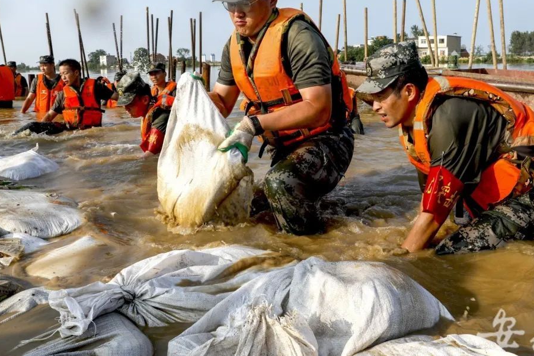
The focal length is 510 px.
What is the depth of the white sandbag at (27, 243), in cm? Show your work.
Edges: (2, 236), (40, 248)
True size ≈ 22.9 cm
Size in pixels = sqrt((40 - 2)^2 + (248 - 236)^2) = 40 px
Depth = focal length * true size / size in pixels = 510 * 22.9 / 40 = 292.0 cm
